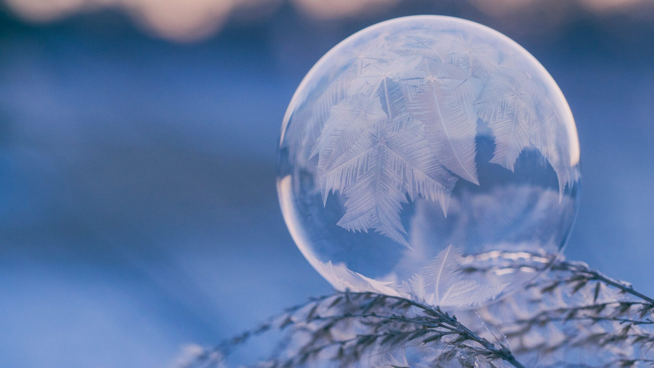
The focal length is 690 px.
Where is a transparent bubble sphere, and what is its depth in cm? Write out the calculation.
Position in the image: (429, 162)
Opposite edges: (280, 144), (578, 183)
Span in the image = √((578 - 280)² + (183 - 144)²) = 301 px
True span ≈ 6.0 cm
Distance from the camera = focal length · true span / span in the image = 690 · 6.0 / 301 = 13.8 cm
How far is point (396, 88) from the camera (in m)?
0.135
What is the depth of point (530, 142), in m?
0.137
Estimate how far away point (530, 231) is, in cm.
14.0
